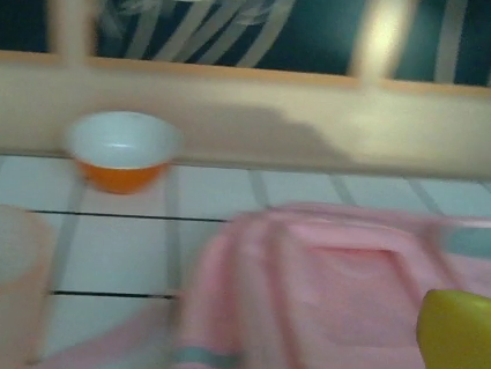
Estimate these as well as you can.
Distance between end-effector fingertips and the bag at pixel [336, 316]? No need to be exact.
Answer: 22 cm
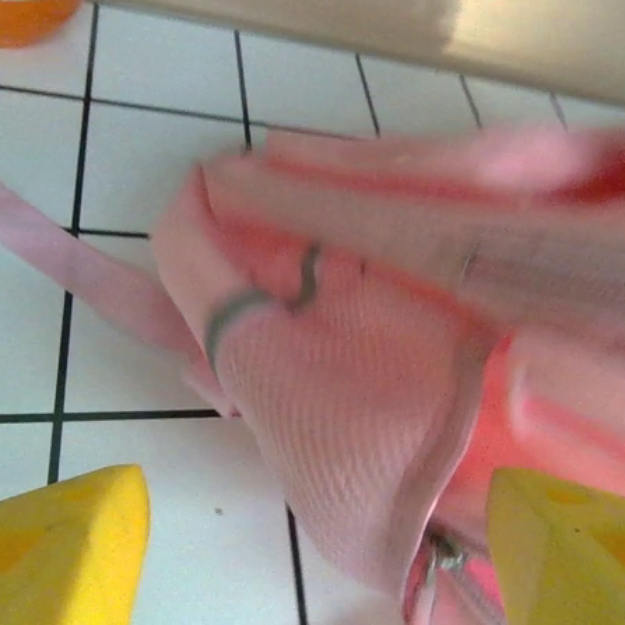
Distance between end-effector fingertips and the loose strap at pixel [3, 227]? No need to be exact.
Answer: 25 cm
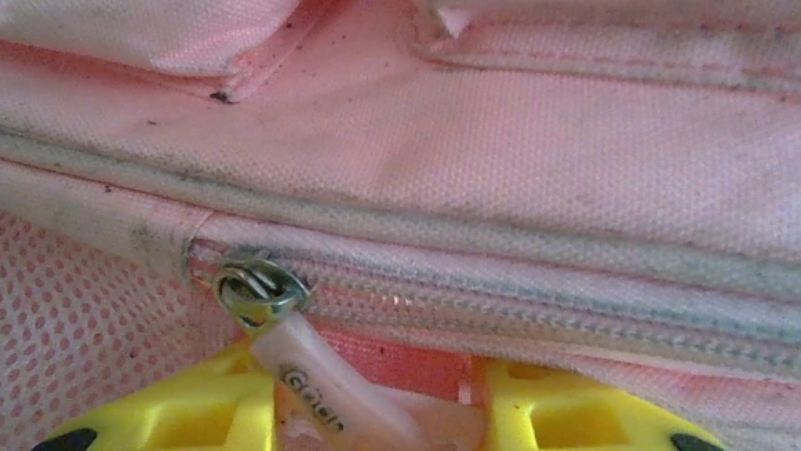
Distance between end-effector fingertips and the metal slider at pixel [255, 288]? No need to be exact.
Answer: 3 cm
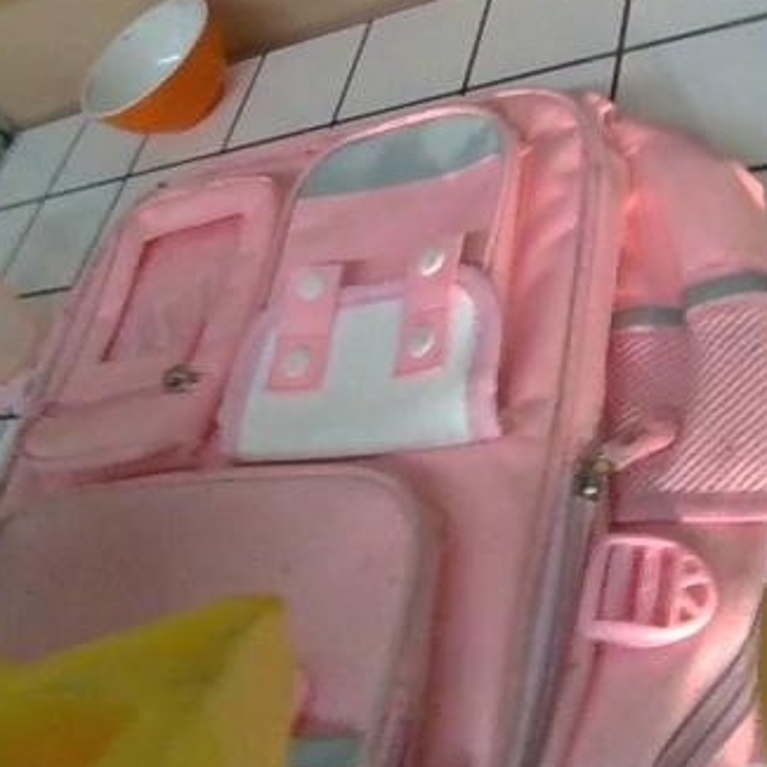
Distance between end-effector fingertips and the bag at pixel [333, 428]? No need to be exact.
Answer: 25 cm
